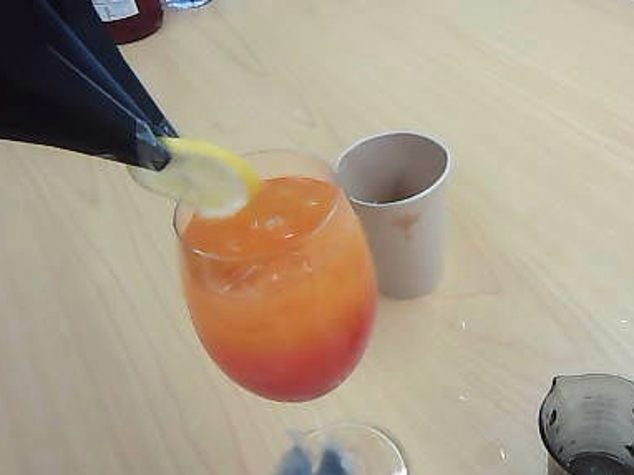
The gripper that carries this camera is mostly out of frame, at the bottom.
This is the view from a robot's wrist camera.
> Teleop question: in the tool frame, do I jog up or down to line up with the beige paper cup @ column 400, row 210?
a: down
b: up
a
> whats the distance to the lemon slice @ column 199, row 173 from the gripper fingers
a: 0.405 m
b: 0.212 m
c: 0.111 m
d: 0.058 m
b
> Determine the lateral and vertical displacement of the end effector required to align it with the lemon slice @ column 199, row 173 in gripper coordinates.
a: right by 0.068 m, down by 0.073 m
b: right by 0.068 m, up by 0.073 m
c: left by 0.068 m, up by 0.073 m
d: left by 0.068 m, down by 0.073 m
d
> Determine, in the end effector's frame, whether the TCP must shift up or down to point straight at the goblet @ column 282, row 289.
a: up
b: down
b
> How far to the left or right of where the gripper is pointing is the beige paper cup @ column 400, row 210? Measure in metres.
right by 0.010 m
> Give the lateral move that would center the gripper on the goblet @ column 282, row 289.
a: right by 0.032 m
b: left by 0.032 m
b
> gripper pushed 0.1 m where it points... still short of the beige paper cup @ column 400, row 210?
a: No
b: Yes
b
